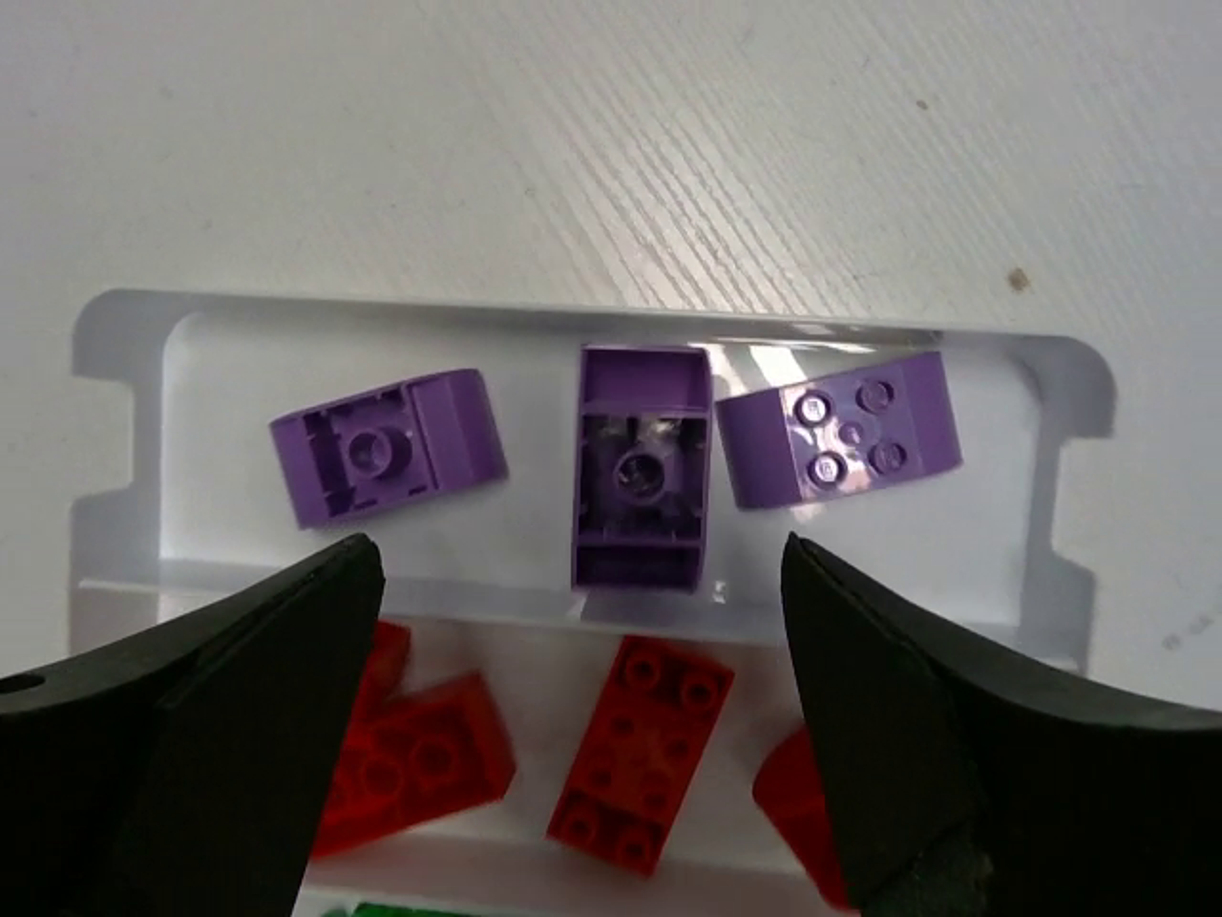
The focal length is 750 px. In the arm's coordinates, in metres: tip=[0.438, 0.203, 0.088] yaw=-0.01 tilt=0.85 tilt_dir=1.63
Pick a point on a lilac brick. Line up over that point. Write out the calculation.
Lilac brick: at (646, 396)
Going straight down, the gripper lands at: (594, 533)
Gap right in the image: about 0.012 m
Gap up in the image: about 0.033 m
Image right, in the arm's axes = (cos(yaw), sin(yaw)) = (cos(-0.01), sin(-0.01)) = (1.000, -0.010)
Image up, in the arm's axes = (-sin(yaw), cos(yaw)) = (0.010, 1.000)
Move = gap right * image right + gap up * image up = 0.012 * (1.000, -0.010) + 0.033 * (0.010, 1.000) = (0.012, 0.033) m
New position = tip + move = (0.438, 0.203) + (0.012, 0.033) = (0.450, 0.236) m
Length of the move = sqrt(0.012^2 + 0.033^2) = 0.035 m
Lined up to begin with (within 0.02 m)? 0.035 >= 0.02, so no
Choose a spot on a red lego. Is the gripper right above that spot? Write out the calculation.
Red lego: at (663, 692)
Going straight down, the gripper lands at: (594, 533)
Gap right in the image: about 0.017 m
Gap up in the image: about -0.045 m
Image right, in the arm's axes = (cos(yaw), sin(yaw)) = (cos(-0.01), sin(-0.01)) = (1.000, -0.010)
Image up, in the arm's axes = (-sin(yaw), cos(yaw)) = (0.010, 1.000)
Move = gap right * image right + gap up * image up = 0.017 * (1.000, -0.010) + (-0.045) * (0.010, 1.000) = (0.017, -0.045) m
New position = tip + move = (0.438, 0.203) + (0.017, -0.045) = (0.455, 0.158) m
Length of the move = sqrt(0.017^2 + (-0.045)^2) = 0.048 m
Lined up (within 0.02 m)? 0.048 >= 0.02, so no
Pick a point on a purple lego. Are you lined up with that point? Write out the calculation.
Purple lego: at (367, 453)
Going straight down, the gripper lands at: (594, 533)
Gap right in the image: about -0.065 m
Gap up in the image: about 0.018 m
Image right, in the arm's axes = (cos(yaw), sin(yaw)) = (cos(-0.01), sin(-0.01)) = (1.000, -0.010)
Image up, in the arm's axes = (-sin(yaw), cos(yaw)) = (0.010, 1.000)
Move = gap right * image right + gap up * image up = -0.065 * (1.000, -0.010) + 0.018 * (0.010, 1.000) = (-0.065, 0.019) m
New position = tip + move = (0.438, 0.203) + (-0.065, 0.019) = (0.373, 0.222) m
Length of the move = sqrt((-0.065)^2 + 0.019^2) = 0.068 m
Lined up (within 0.02 m)? 0.068 >= 0.02, so no
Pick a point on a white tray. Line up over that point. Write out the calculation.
White tray: at (214, 367)
Going straight down, the gripper lands at: (594, 533)
Gap right in the image: about -0.120 m
Gap up in the image: about 0.043 m
Image right, in the arm's axes = (cos(yaw), sin(yaw)) = (cos(-0.01), sin(-0.01)) = (1.000, -0.010)
Image up, in the arm's axes = (-sin(yaw), cos(yaw)) = (0.010, 1.000)
Move = gap right * image right + gap up * image up = -0.120 * (1.000, -0.010) + 0.043 * (0.010, 1.000) = (-0.120, 0.044) m
New position = tip + move = (0.438, 0.203) + (-0.120, 0.044) = (0.318, 0.247) m
Length of the move = sqrt((-0.120)^2 + 0.044^2) = 0.128 m
Lined up to begin with (within 0.02 m)? 0.128 >= 0.02, so no
